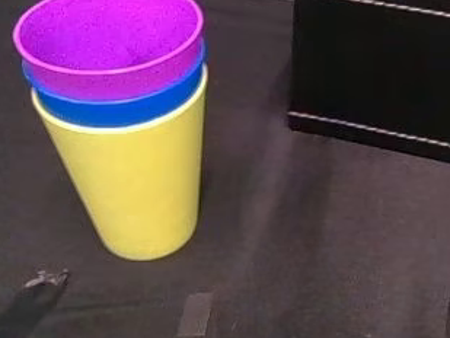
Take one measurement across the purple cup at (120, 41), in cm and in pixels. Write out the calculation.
True size ≈ 6.1 cm
Edges: (13, 41), (201, 41)
Size in the image = 201 − 13 = 188 px
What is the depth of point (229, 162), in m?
0.300
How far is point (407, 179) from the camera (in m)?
0.294
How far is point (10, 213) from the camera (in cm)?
26.8
